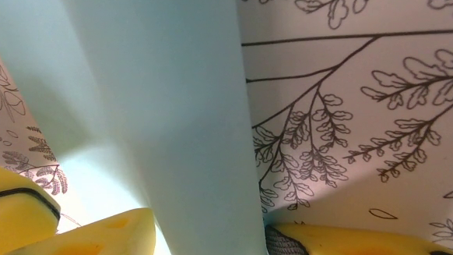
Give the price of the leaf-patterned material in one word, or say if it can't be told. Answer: Unknown
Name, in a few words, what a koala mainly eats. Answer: Eucalyptus leaves
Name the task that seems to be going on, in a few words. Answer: Unclear, perhaps handling something pale
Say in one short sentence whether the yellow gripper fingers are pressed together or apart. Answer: The yellow gripper fingers are apart.
Move the jaws to point at the spot at (149, 72): how far each way? Report lengths in mm. A rough figure will do. Answer: Left 17 millimetres; up 50 millimetres.
